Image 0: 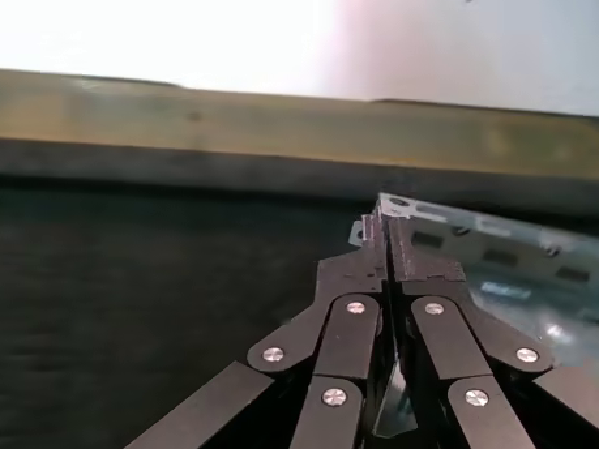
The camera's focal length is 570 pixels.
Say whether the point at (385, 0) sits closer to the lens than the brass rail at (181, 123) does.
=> nope
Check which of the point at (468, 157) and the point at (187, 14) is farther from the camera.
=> point at (187, 14)
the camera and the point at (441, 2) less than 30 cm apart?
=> nope
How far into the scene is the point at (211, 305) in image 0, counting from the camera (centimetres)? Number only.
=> 24
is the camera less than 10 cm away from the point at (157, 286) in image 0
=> nope
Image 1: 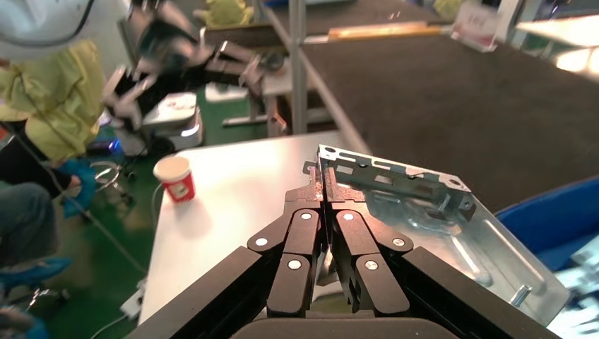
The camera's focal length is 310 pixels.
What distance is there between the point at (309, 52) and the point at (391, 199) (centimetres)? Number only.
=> 72
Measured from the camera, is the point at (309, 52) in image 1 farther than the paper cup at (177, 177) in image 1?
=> yep
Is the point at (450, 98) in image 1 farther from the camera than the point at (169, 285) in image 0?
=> yep
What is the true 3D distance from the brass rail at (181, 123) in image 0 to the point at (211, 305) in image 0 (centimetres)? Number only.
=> 10
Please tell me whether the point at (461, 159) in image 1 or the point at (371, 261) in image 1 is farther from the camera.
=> point at (461, 159) in image 1
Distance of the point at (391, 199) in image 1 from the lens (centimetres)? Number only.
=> 21
